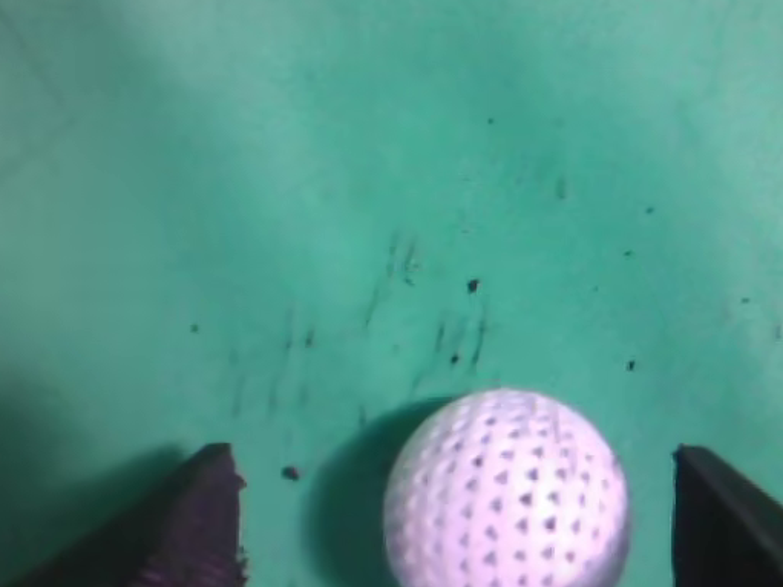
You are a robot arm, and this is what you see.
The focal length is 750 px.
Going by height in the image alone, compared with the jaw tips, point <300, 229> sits higher.
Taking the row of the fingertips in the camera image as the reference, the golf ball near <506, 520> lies below it.
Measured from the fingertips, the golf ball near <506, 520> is 0.015 meters away.
